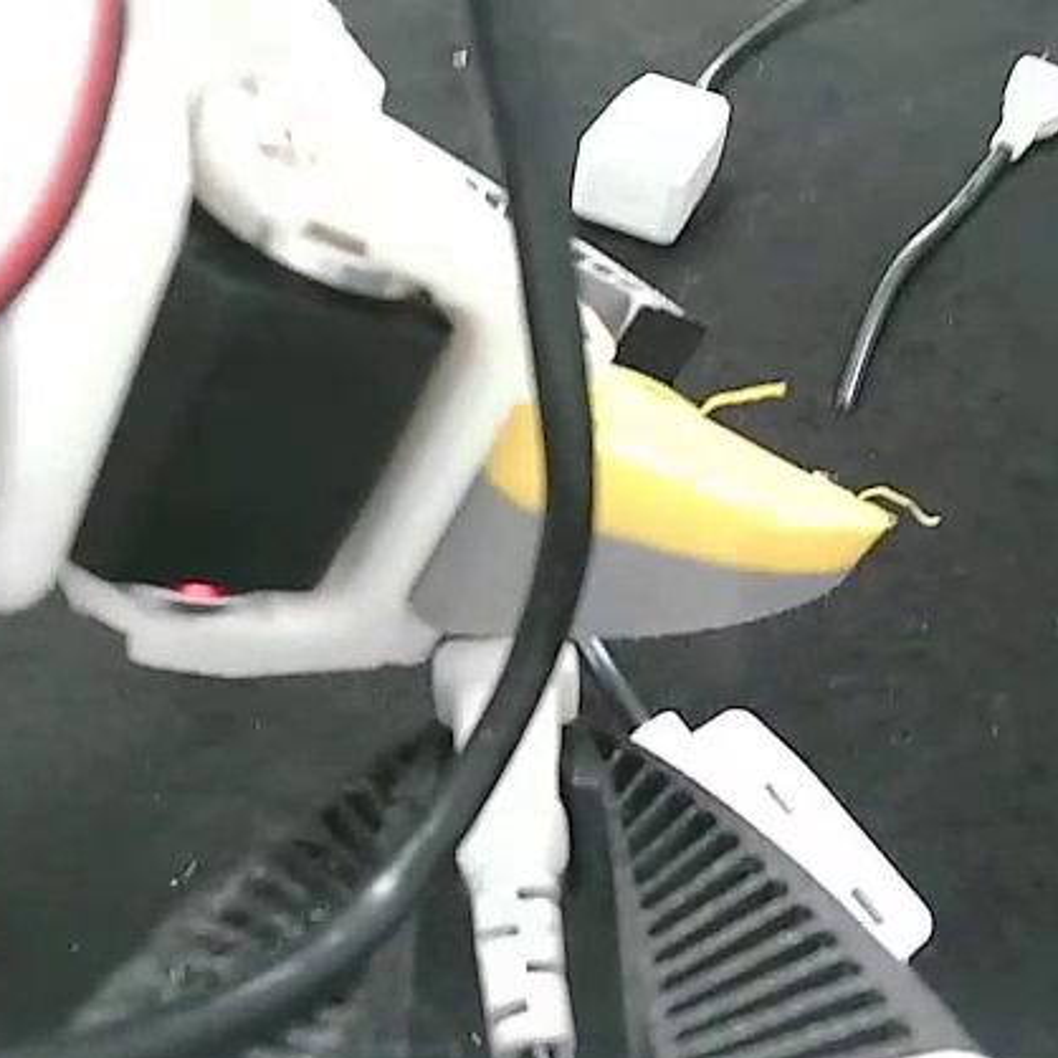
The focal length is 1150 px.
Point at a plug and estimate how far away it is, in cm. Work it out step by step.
Location: (651, 153)
Endpoints: (585, 134), (712, 177)
Apparent span = √((712 - 585)² + (177 - 134)²) = 134 px
Physical span ≈ 3.5 cm
Distance from the camera = focal length · physical span / apparent span = 1150 · 3.5 / 134 = 30.0 cm
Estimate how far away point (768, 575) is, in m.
0.121
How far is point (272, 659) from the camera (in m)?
0.128
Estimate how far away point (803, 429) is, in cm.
26.5
